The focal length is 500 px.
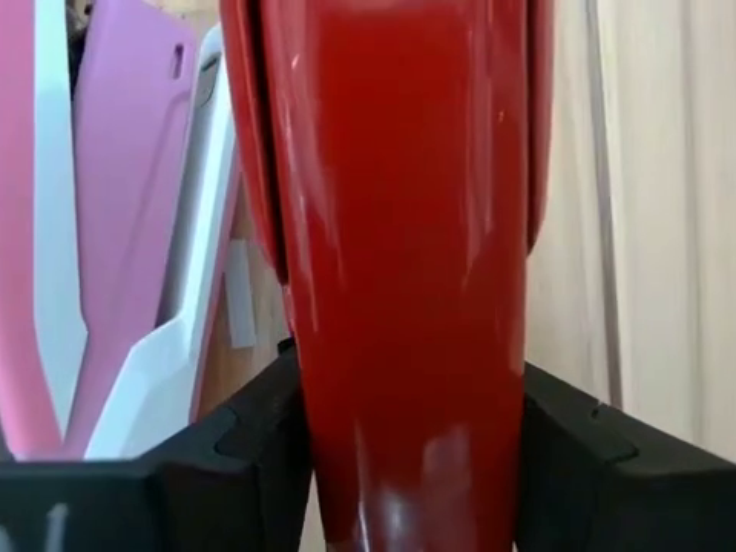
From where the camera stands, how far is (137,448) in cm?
13.8

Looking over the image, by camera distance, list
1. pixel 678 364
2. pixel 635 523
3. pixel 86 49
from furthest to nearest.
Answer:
pixel 678 364
pixel 86 49
pixel 635 523

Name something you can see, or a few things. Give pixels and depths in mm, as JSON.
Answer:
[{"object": "pink staplers", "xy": [121, 200], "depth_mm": 139}]

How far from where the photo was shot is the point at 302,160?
60 mm

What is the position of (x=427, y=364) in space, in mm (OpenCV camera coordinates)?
(8, 12, 67)

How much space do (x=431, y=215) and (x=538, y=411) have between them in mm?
36

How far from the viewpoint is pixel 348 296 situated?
6.5 cm

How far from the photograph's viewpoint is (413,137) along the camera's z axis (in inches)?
2.29

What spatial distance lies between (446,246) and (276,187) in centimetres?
2.4

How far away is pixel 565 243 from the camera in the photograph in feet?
0.57

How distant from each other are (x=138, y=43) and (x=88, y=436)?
0.370ft

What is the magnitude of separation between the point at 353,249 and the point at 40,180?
0.11m

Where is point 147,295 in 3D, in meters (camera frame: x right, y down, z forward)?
(-0.064, 0.006, 0.143)

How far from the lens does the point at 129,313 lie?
14.0 cm

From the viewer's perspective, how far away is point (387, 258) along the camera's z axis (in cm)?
6.3

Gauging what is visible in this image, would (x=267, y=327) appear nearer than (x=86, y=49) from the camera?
No

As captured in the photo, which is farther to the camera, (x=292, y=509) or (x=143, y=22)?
(x=143, y=22)

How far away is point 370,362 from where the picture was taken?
68 millimetres
